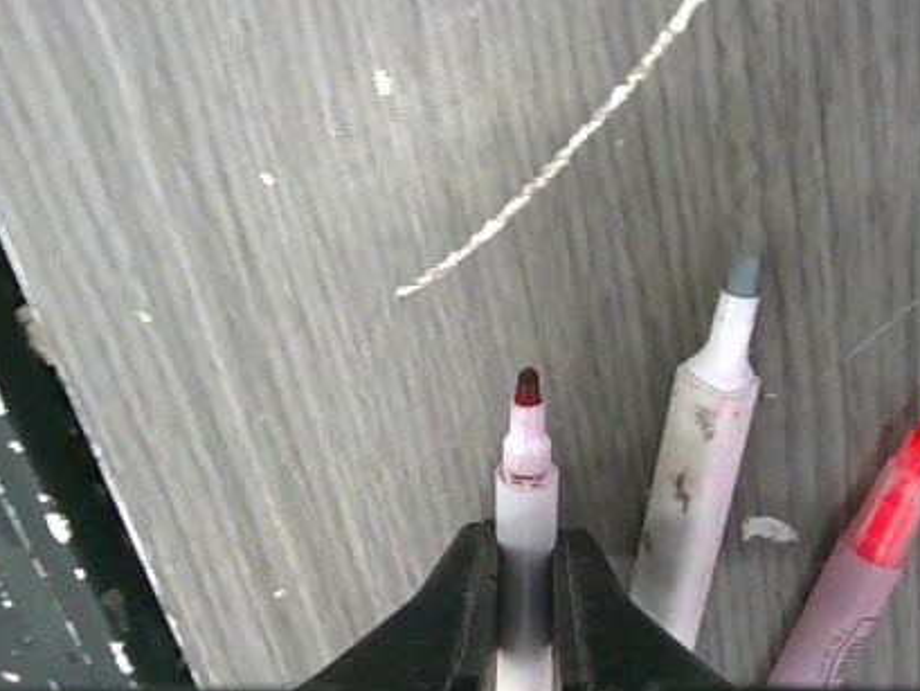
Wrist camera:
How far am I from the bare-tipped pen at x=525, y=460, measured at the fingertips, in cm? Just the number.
2.9

